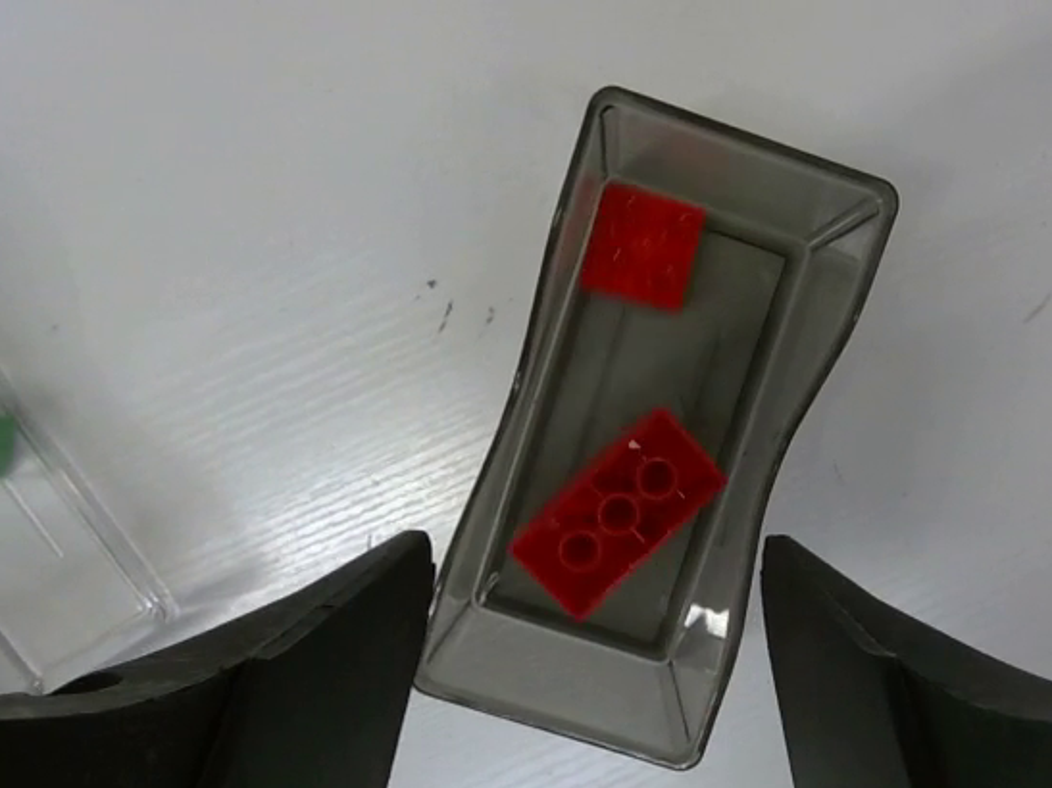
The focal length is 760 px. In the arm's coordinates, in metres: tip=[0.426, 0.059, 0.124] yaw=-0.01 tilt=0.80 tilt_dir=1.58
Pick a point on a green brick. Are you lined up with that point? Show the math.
Green brick: at (0, 423)
Spot straight below the gripper: (605, 516)
Error right in the image ~ -0.202 m
Error up in the image ~ 0.023 m
Image right, in the arm's axes = (cos(yaw), sin(yaw)) = (cos(-0.01), sin(-0.01)) = (1.000, -0.010)
Image up, in the arm's axes = (-sin(yaw), cos(yaw)) = (0.010, 1.000)
Move = error right * image right + error up * image up = -0.202 * (1.000, -0.010) + 0.023 * (0.010, 1.000) = (-0.202, 0.025) m
Goal = tip + move = (0.426, 0.059) + (-0.202, 0.025) = (0.224, 0.084) m
Distance to move = sqrt((-0.202)**2 + 0.025**2) = 0.204 m
Lined up (within 0.02 m)? 0.204 >= 0.02, so no
